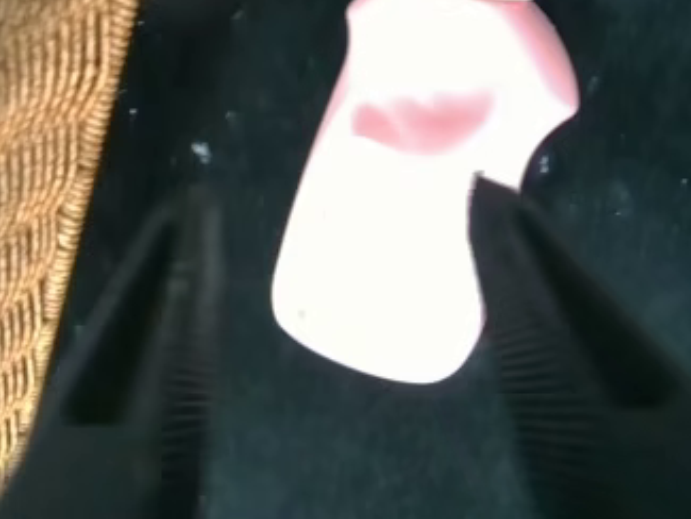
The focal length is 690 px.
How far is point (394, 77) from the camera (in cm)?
14.6
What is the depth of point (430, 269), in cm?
15.5
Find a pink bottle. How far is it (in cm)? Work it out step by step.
Pixel: (456, 86)
Endpoints: (338, 83), (526, 163)
Span in pixels = sqrt((526 - 338)^2 + (163 - 83)^2) = 204 px
Physical span: about 4.4 cm
Depth = focal length * physical span / span in pixels = 690 * 4.4 / 204 = 14.9 cm
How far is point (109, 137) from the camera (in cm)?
20.2
